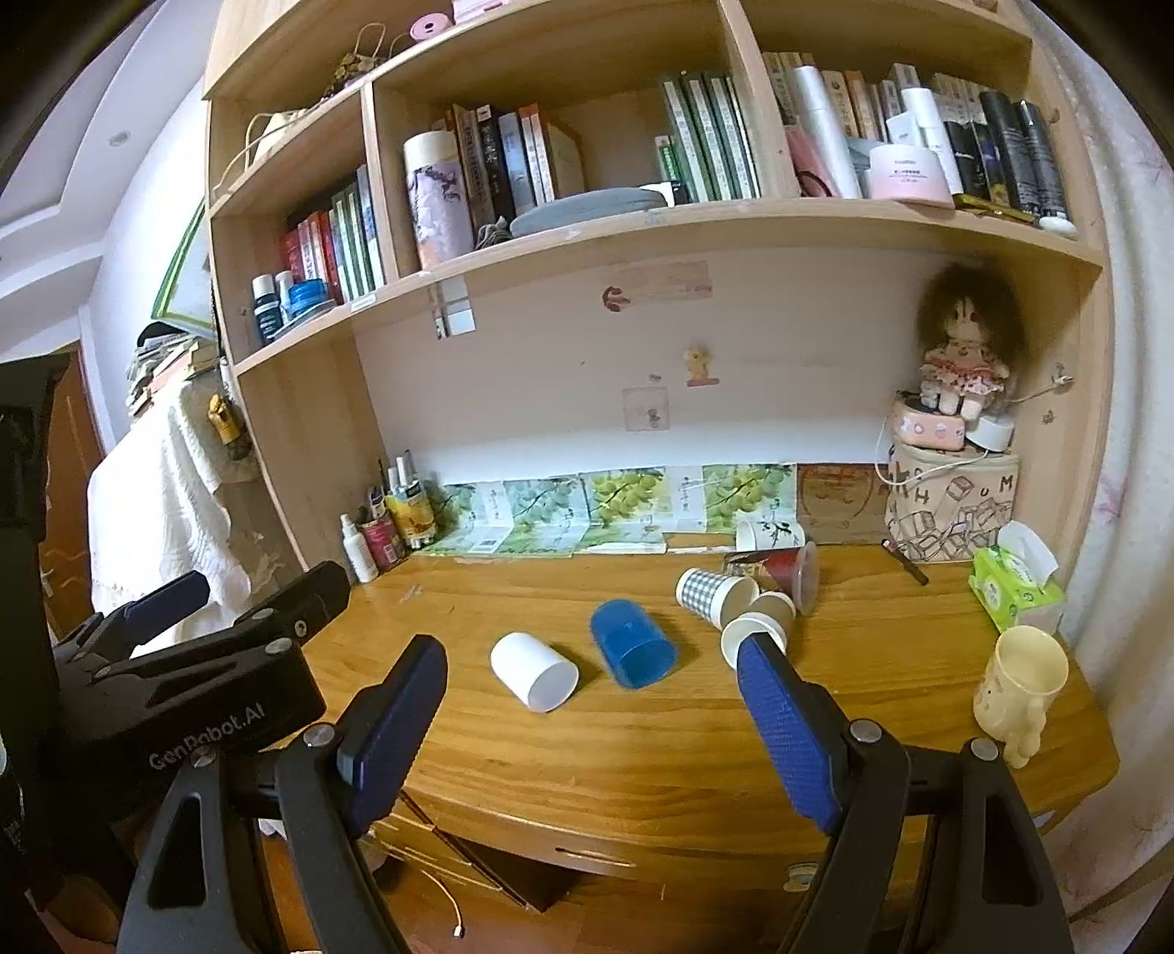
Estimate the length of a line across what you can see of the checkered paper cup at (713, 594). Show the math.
Actual span ≈ 5.6 cm
Edge pixels: (700, 616), (726, 575)
Span in pixels = √((726 - 700)² + (616 - 575)²) = 49 px
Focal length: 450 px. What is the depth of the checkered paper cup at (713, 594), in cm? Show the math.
Distance = focal length × actual span / span in pixels = 450 × 5.6 / 49 = 51.4 cm
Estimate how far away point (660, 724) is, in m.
0.415
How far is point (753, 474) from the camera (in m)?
0.698
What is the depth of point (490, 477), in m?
0.843
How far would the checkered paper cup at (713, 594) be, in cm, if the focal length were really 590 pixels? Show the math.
Distance = focal length × actual span / span in pixels = 590 × 5.6 / 49 = 67.4 cm
